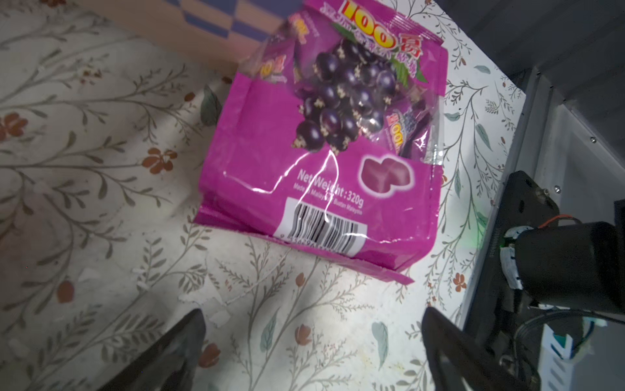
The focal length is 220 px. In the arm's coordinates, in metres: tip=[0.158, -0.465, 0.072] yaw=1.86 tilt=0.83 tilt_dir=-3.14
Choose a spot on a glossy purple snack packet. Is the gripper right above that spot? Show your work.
Glossy purple snack packet: pixel (321, 162)
Going straight down, the gripper lands at: (285, 305)
Gap right in the picture ≈ 0.002 m
Gap up in the picture ≈ 0.067 m
Picture right, in the arm's axes = (cos(yaw), sin(yaw)) = (cos(1.86), sin(1.86)) = (-0.285, 0.958)
Picture up, in the arm's axes = (-sin(yaw), cos(yaw)) = (-0.958, -0.285)
Move = gap right × picture right + gap up × picture up = 0.002 × (-0.285, 0.958) + 0.067 × (-0.958, -0.285) = (-0.065, -0.017) m
Target = tip + move = (0.158, -0.465) + (-0.065, -0.017) = (0.093, -0.482) m
Length of the move = √((-0.065)² + (-0.017)²) = 0.067 m
Lined up (within 0.02 m)? 0.067 ≥ 0.02, so no
